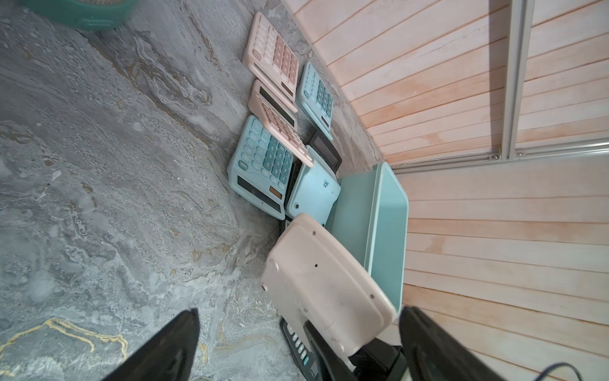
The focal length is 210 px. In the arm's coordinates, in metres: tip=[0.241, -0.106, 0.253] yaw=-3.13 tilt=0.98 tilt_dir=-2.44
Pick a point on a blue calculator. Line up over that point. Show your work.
Blue calculator: at (261, 160)
Going straight down, the gripper lands at: (145, 254)
Error right in the picture ≈ 0.148 m
Error up in the picture ≈ 0.126 m
Picture right, in the arm's axes = (cos(yaw), sin(yaw)) = (cos(-3.13), sin(-3.13)) = (-1.000, -0.012)
Picture up, in the arm's axes = (-sin(yaw), cos(yaw)) = (0.012, -1.000)
Move = error right · picture right + error up · picture up = 0.148 · (-1.000, -0.012) + 0.126 · (0.012, -1.000) = (-0.146, -0.128) m
New position = tip + move = (0.241, -0.106) + (-0.146, -0.128) = (0.095, -0.234) m
Length of the move = √((-0.146)² + (-0.128)²) = 0.194 m
Lined up already (within 0.02 m)? 0.194 ≥ 0.02, so no
